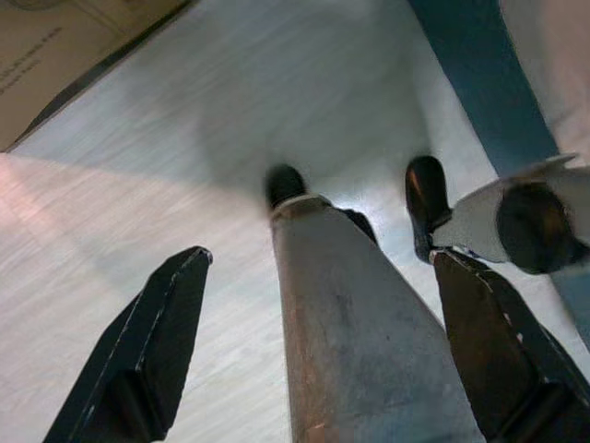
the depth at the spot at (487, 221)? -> It's roughly 0.383m from the lens.
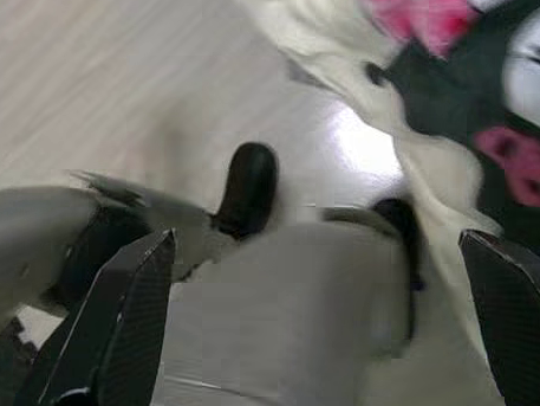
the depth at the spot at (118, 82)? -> It's roughly 0.713m from the lens.
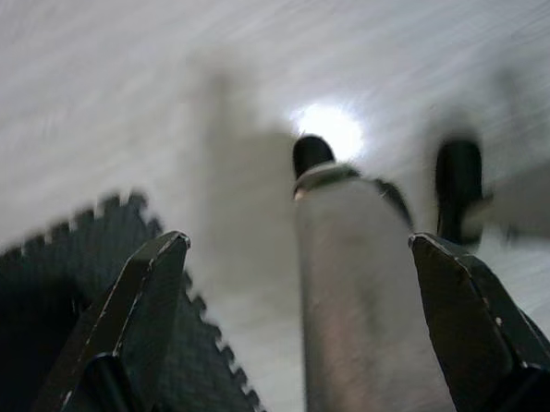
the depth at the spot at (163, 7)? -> It's roughly 0.589m from the lens.
